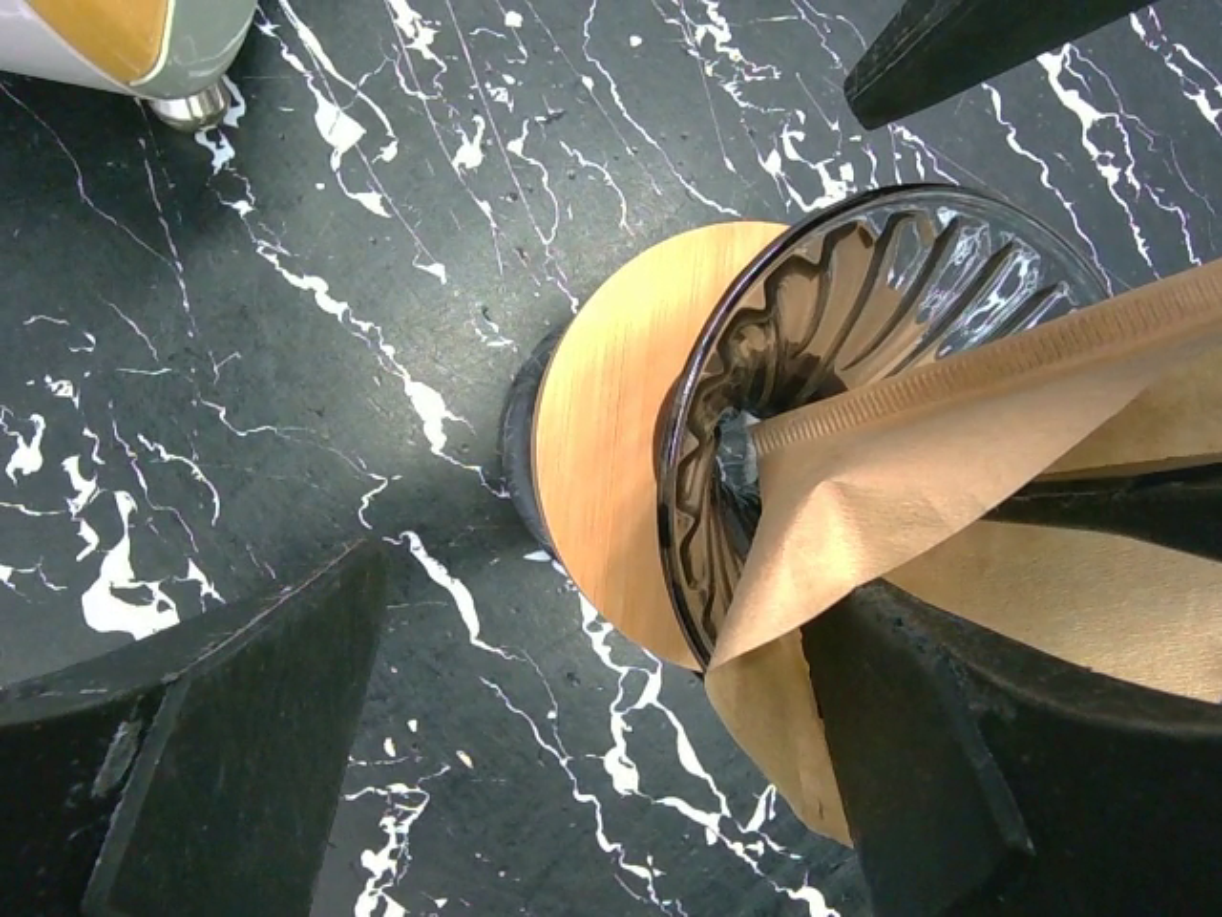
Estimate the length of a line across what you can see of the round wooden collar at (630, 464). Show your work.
Actual size ≈ 9.8 cm
Edges: (600, 612), (677, 236)
Size in pixels = √((677 − 600)² + (612 − 236)²) = 384 px
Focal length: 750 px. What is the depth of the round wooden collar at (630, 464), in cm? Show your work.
Depth = focal length × actual size ÷ size in pixels = 750 × 9.8 ÷ 384 = 19.1 cm
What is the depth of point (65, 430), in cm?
25.7
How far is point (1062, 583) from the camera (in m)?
0.134
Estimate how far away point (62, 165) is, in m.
0.256
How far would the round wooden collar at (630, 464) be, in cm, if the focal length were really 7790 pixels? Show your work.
Depth = focal length × actual size ÷ size in pixels = 7790 × 9.8 ÷ 384 = 198.8 cm
